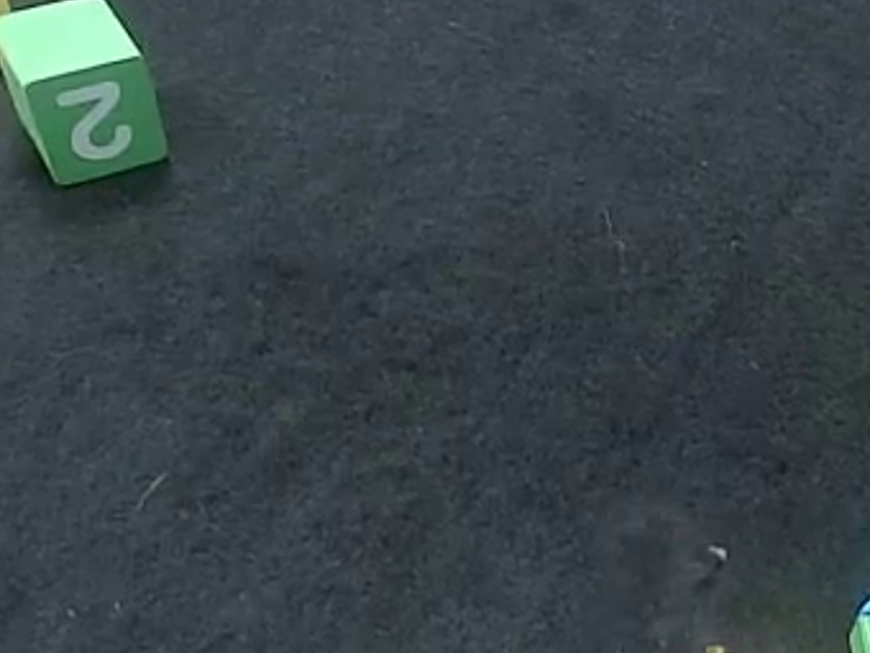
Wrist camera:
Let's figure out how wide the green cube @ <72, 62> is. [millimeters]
30 millimeters
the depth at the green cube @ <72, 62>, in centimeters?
25.6 centimeters
